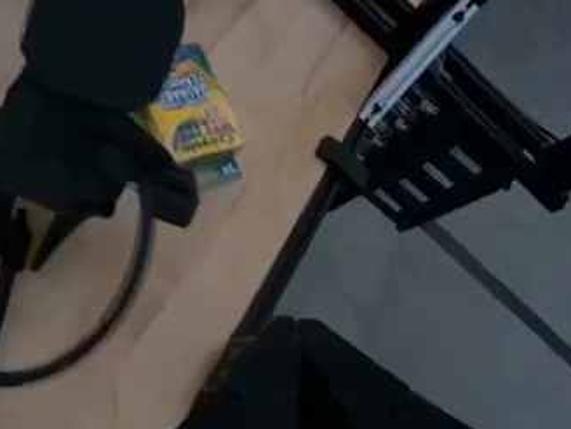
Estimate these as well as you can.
As far as I can tell, the spot at (x=441, y=210) is 775 mm from the camera.
From the camera's viewpoint, the farther of the spot at (x=72, y=124) and the spot at (x=498, y=290) is the spot at (x=498, y=290).
Measured from the camera, the spot at (x=277, y=133) is 528 mm away.
The spot at (x=385, y=414) appears at a camera distance of 67 mm.
The spot at (x=488, y=121) lies at roughly 682 mm from the camera.
The Euclidean distance from the spot at (x=242, y=332) to the spot at (x=277, y=133) measures 192 mm.
